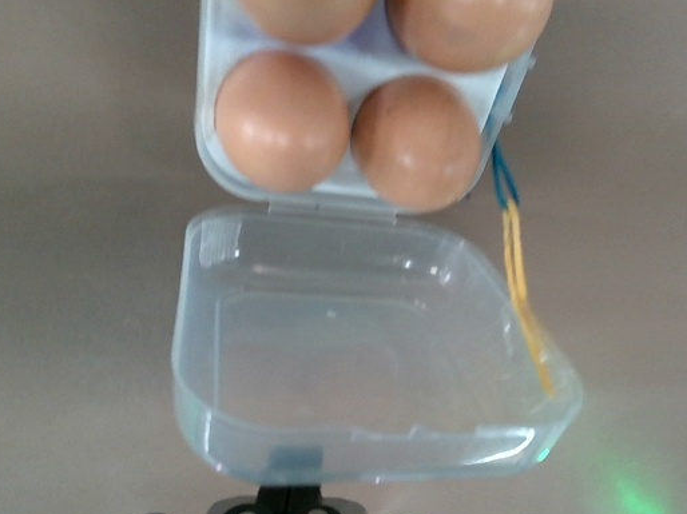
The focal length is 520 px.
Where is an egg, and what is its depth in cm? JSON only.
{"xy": [465, 12], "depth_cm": 14.4}
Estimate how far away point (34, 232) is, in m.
0.20
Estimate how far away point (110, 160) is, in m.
0.19
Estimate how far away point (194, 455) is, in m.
0.31
